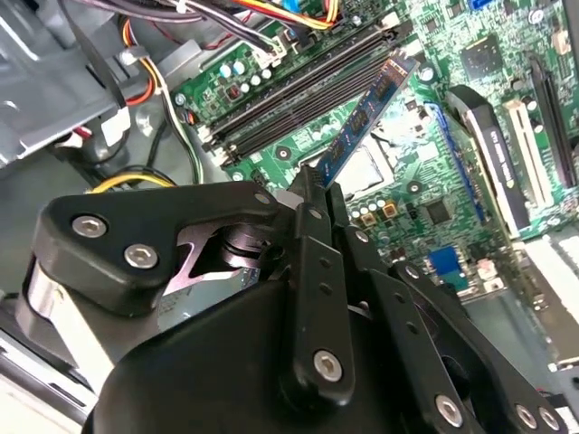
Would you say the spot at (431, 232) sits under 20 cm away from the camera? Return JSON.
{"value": false}
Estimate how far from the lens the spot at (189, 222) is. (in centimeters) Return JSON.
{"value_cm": 9.1}
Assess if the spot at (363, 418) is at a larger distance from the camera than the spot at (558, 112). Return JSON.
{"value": false}
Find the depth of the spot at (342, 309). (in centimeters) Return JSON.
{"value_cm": 8.0}
